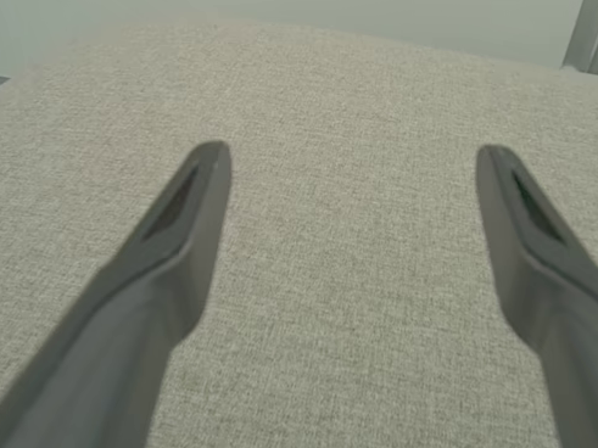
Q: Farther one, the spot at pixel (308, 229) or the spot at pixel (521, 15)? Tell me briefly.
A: Looks like the spot at pixel (521, 15).
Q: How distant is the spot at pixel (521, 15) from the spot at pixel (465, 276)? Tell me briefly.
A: That's roughly 571 mm.
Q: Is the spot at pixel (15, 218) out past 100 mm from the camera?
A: yes
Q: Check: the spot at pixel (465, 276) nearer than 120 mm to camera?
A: no
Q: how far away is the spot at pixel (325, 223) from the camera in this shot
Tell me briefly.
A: I'd estimate 282 mm.
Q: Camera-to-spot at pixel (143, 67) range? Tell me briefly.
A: Maybe 400 mm.
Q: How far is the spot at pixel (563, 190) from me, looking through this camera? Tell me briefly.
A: It's roughly 305 mm from the lens.
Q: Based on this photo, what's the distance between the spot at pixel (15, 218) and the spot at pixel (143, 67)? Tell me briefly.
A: Around 157 mm, point to point.
